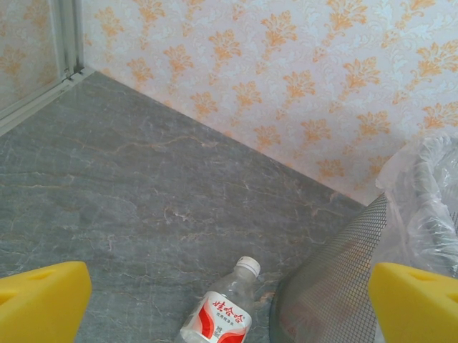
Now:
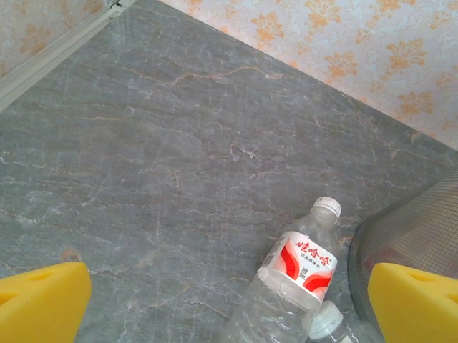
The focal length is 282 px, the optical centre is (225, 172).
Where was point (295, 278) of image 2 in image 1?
[209, 337]
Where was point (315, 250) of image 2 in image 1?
[230, 308]
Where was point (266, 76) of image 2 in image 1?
[202, 144]
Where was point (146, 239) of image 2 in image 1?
hidden
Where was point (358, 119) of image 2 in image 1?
[283, 182]
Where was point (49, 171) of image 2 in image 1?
out of view
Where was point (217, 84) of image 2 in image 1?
[156, 153]
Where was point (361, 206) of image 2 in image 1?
[284, 262]
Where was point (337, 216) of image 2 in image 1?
[255, 274]
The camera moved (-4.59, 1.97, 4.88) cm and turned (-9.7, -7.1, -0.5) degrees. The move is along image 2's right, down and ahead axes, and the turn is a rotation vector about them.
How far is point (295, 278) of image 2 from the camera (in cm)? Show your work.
Same point in image 1: (209, 337)
Lens distortion: small
Without the rotation = (209, 337) rotated by (9.7, 7.1, 0.5) degrees = (243, 278)
Shift in x = 243 - 295 = -52 px
Pixels from centre = 243 - 225 = 18 px
Depth = (focal length * move right - pixels from centre * move ahead) / shift = (282 * (-4.59) - 18 * 4.88) / (-52) = (-1294.38 - 87.84) / (-52) = -1382.22 / (-52) = 26.6 cm
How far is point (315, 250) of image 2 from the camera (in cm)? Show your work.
Same point in image 1: (230, 308)
Lens distortion: small
Without the rotation = (230, 308) rotated by (9.7, 7.1, 0.5) degrees = (263, 254)
Shift in x = 263 - 315 = -52 px
Pixels from centre = 263 - 225 = 38 px
Depth = (focal length * move right - pixels from centre * move ahead) / shift = (282 * (-4.59) - 38 * 4.88) / (-52) = (-1294.38 - 185.44) / (-52) = -1479.82 / (-52) = 28.5 cm
